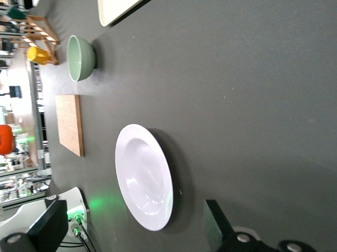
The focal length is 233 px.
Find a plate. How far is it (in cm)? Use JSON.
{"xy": [144, 175], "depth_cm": 51.1}
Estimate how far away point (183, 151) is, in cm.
41.0
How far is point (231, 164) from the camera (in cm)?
32.7
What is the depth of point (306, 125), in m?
0.243
